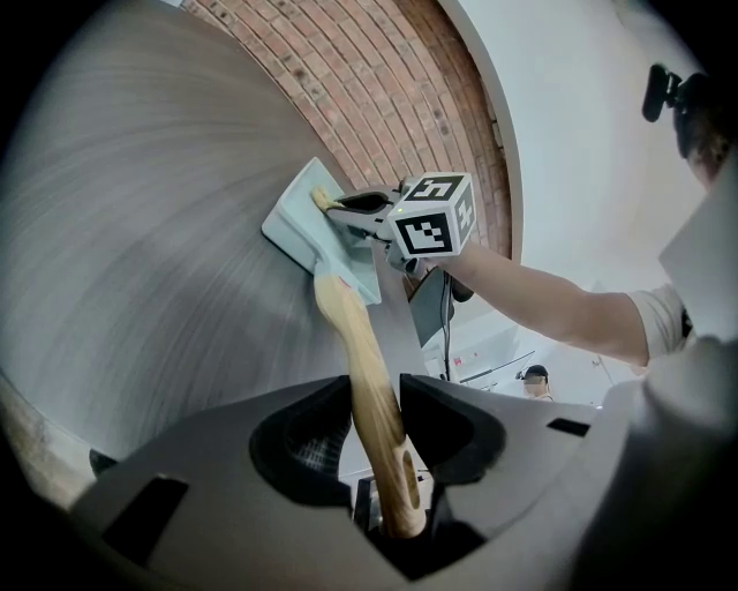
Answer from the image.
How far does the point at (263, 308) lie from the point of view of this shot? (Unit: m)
0.106

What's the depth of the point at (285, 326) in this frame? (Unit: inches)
4.6

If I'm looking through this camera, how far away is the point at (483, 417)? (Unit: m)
0.044

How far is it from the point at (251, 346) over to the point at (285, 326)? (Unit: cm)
3.1

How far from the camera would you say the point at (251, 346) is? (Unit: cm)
8.7

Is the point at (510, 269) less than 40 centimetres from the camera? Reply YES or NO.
YES.

